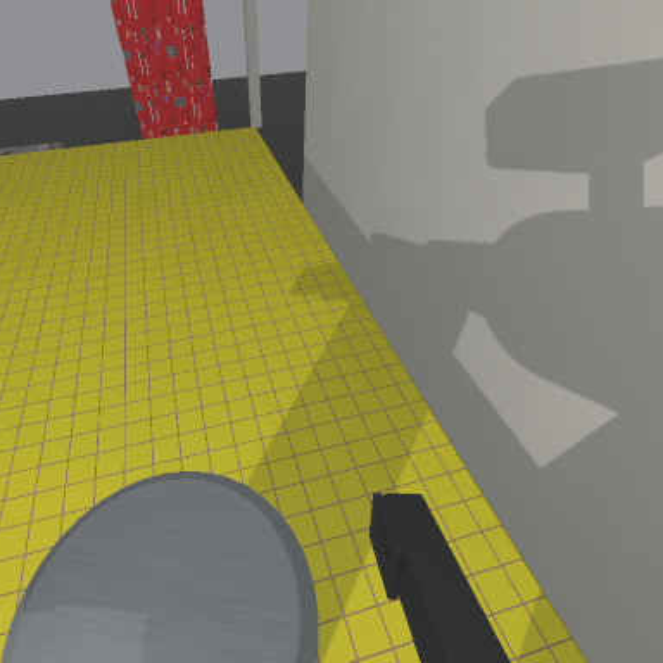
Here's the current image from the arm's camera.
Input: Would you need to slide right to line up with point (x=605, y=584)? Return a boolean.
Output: True
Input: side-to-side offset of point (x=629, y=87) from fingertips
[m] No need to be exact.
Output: Right 0.19 m
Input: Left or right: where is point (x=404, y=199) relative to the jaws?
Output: Right
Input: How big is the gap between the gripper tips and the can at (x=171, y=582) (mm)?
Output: 18 mm
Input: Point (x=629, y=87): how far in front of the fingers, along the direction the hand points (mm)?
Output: 126 mm
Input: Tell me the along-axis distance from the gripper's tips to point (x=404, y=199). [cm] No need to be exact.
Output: 33 cm
